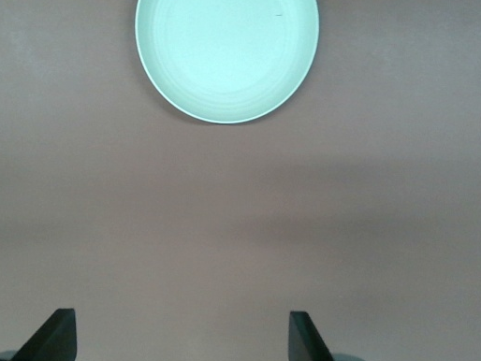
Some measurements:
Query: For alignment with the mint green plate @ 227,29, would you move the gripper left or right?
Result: Looks like right.
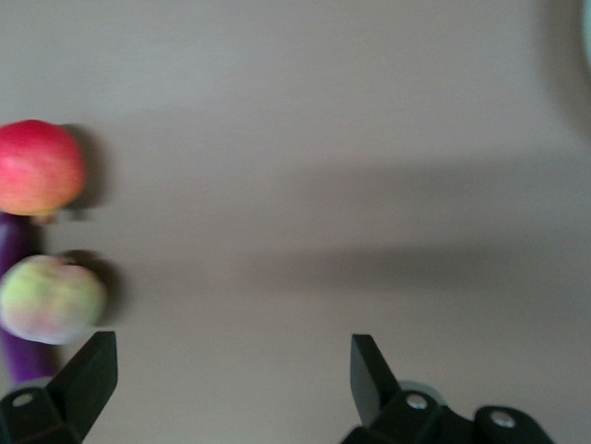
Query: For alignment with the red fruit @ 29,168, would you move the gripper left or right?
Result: Looks like left.
